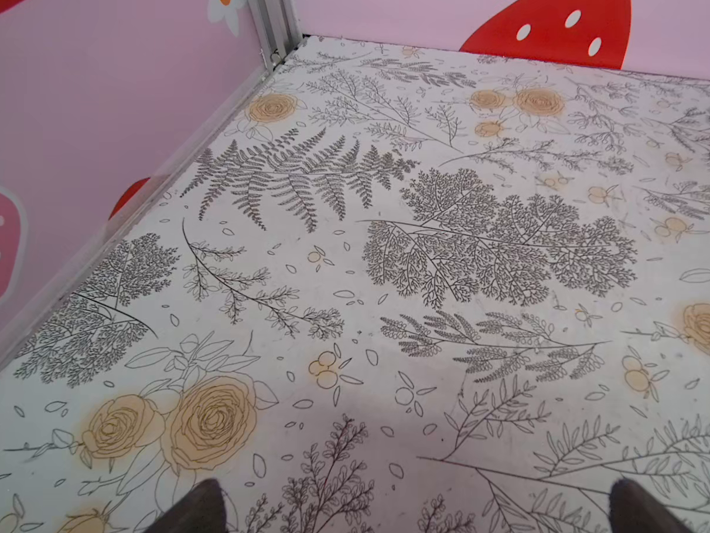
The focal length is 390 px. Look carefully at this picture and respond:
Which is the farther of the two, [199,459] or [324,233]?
[324,233]

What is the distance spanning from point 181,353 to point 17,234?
0.453 feet

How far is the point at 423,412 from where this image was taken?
0.17 meters

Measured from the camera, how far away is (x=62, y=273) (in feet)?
0.87

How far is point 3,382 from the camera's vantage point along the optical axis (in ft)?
0.72

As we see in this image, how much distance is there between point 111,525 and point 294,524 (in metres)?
0.07

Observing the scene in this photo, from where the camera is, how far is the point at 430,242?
0.23 m

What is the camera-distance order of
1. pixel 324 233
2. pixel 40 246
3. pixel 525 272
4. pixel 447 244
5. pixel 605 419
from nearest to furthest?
pixel 605 419 < pixel 525 272 < pixel 447 244 < pixel 324 233 < pixel 40 246

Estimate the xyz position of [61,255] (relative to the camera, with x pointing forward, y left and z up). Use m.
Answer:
(0.279, 0.177, 0.006)

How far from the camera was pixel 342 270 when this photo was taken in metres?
0.23

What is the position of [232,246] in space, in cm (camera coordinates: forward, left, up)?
(25.2, 7.0, 1.1)

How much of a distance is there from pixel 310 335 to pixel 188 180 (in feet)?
0.53

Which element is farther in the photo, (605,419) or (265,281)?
(265,281)

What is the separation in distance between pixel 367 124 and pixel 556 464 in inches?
10.02

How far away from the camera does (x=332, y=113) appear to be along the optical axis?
1.083 feet

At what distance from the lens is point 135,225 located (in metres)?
0.28

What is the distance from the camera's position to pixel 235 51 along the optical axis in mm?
384

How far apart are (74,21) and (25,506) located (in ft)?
0.87

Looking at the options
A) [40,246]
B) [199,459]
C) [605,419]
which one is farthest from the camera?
[40,246]

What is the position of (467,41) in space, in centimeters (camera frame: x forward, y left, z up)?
(36.9, -10.9, 20.1)

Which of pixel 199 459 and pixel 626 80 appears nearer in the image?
pixel 199 459

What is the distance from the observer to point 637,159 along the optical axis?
24.4 centimetres

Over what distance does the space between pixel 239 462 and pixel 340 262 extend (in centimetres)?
10.4
